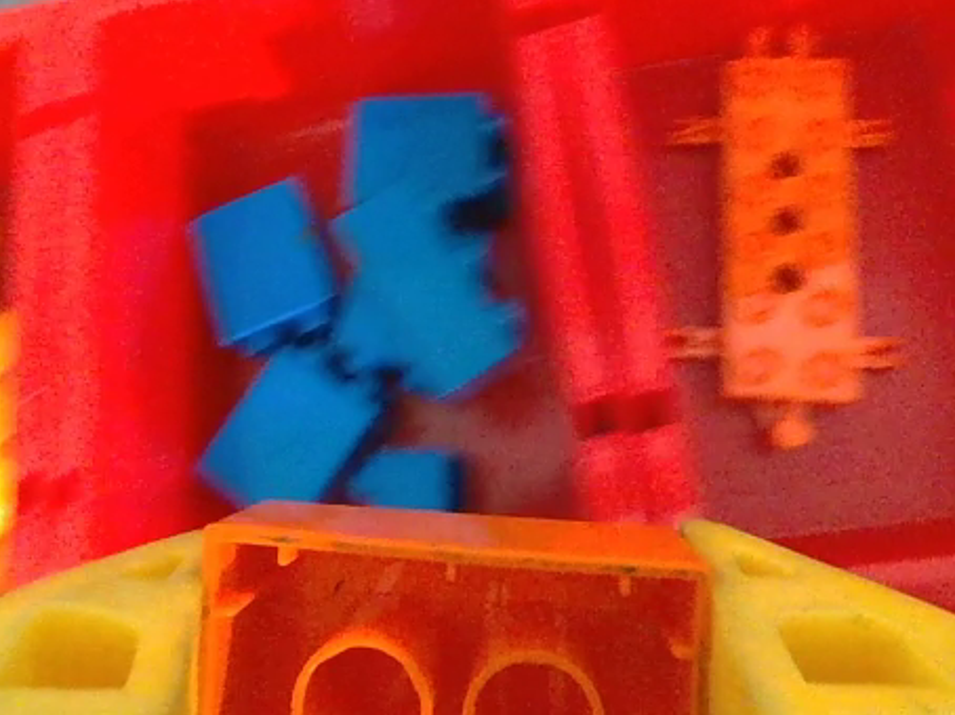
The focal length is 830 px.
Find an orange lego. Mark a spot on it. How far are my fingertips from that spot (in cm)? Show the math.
Where the fingertips would meet: pixel (466, 571), depth ≈ 9.3 cm
Orange lego: pixel (787, 343), depth ≈ 21.0 cm
Forward = object depth - fingertip depth = 21.0 - 9.3 = 11.7 cm
Right of the fingertips ≈ 8.3 cm
Down from the fingertips ≈ -1.4 cm
Distance = √(forward² + right² + down²) = √(11.7² + 8.3² + (-1.4)²) = 14.4 cm
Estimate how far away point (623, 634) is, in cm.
8.0
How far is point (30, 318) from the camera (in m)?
0.183
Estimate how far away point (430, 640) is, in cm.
8.2
